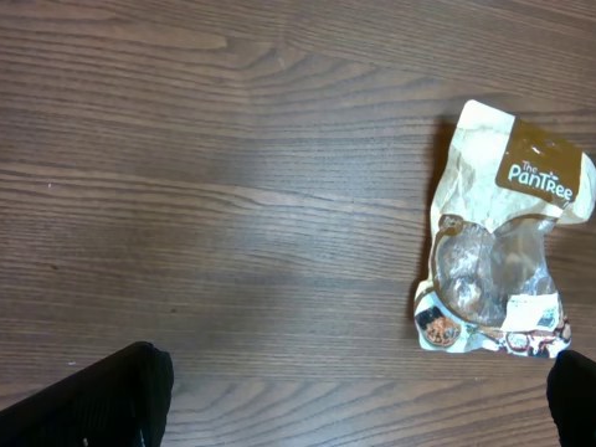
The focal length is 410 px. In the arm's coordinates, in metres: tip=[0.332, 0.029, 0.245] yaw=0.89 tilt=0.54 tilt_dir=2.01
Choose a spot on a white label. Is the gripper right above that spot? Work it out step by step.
White label: pixel (532, 309)
Where the gripper would land: (277, 271)
Gap right in the picture ≈ 0.212 m
Gap up in the picture ≈ -0.032 m
Picture right, in the arm's axes = (cos(yaw), sin(yaw)) = (cos(0.89), sin(0.89)) = (0.629, 0.777)
Picture up, in the arm's axes = (-sin(yaw), cos(yaw)) = (-0.777, 0.629)
Move = gap right × picture right + gap up × picture up = 0.212 × (0.629, 0.777) + (-0.032) × (-0.777, 0.629) = (0.158, 0.145) m
Target = tip + move = (0.332, 0.029) + (0.158, 0.145) = (0.490, 0.174) m
Distance to move = √(0.158² + 0.145²) = 0.214 m
Lined up (within 0.02 m)? 0.214 ≥ 0.02, so no
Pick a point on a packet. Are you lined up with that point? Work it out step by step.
Packet: pixel (518, 185)
Where the gripper would land: (277, 271)
Gap right in the picture ≈ 0.187 m
Gap up in the picture ≈ 0.073 m
Picture right, in the arm's axes = (cos(yaw), sin(yaw)) = (cos(0.89), sin(0.89)) = (0.629, 0.777)
Picture up, in the arm's axes = (-sin(yaw), cos(yaw)) = (-0.777, 0.629)
Move = gap right × picture right + gap up × picture up = 0.187 × (0.629, 0.777) + 0.073 × (-0.777, 0.629) = (0.061, 0.191) m
Target = tip + move = (0.332, 0.029) + (0.061, 0.191) = (0.393, 0.220) m
Distance to move = √(0.061² + 0.191²) = 0.201 m
Lined up (within 0.02 m)? 0.201 ≥ 0.02, so no
